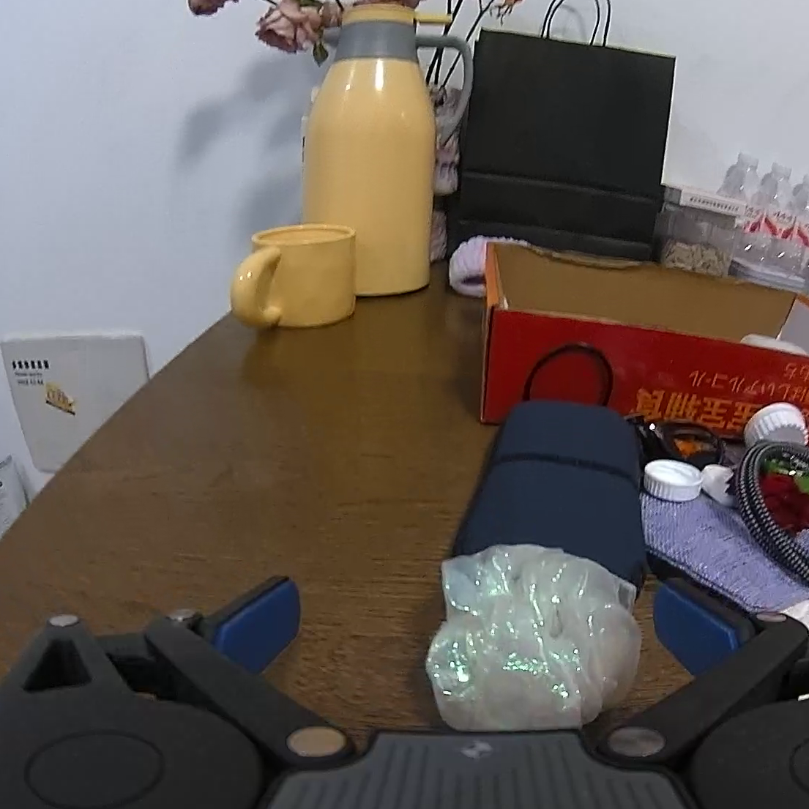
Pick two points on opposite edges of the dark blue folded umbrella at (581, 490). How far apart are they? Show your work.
Physical size ~ 7.0 cm
Opposite edges: (480, 473), (640, 500)
Size in pixels = sqrt((640 - 480)**2 + (500 - 473)**2) = 162 px
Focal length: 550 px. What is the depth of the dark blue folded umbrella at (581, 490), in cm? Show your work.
Depth = focal length * physical size / size in pixels = 550 * 7.0 / 162 = 23.8 cm
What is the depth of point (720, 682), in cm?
7.3
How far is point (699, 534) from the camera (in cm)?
22.1
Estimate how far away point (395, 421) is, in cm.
31.7
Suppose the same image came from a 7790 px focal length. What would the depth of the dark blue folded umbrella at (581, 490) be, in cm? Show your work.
Depth = focal length * physical size / size in pixels = 7790 * 7.0 / 162 = 336.6 cm
